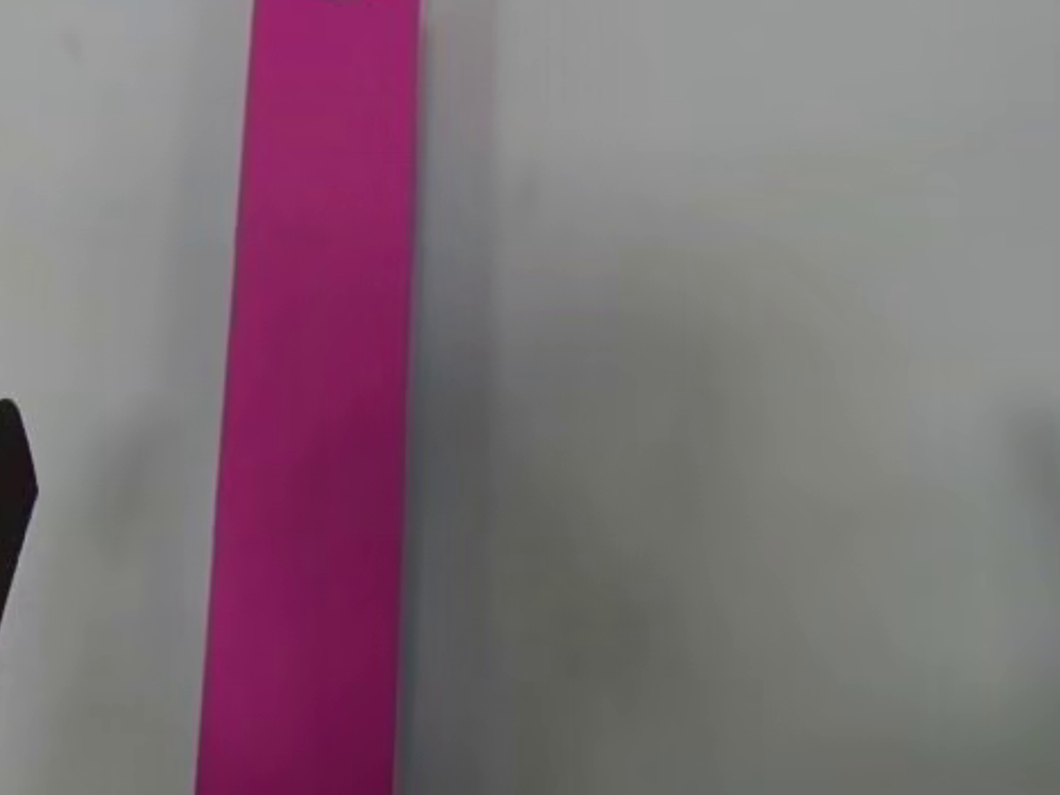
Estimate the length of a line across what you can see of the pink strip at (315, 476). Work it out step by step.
True size ≈ 1.9 cm
Edge pixels: (221, 470), (404, 483)
Size in pixels = √((404 − 221)² + (483 − 470)²) = 183 px
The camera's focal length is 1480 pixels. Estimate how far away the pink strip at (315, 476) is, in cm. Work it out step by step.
Distance = focal length × true size ÷ size in pixels = 1480 × 1.9 ÷ 183 = 15.4 cm
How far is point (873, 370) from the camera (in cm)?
17.5
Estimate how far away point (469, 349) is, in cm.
17.5
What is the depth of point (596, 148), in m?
0.184
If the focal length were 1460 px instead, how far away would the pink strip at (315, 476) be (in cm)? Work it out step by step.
Distance = focal length × true size ÷ size in pixels = 1460 × 1.9 ÷ 183 = 15.2 cm
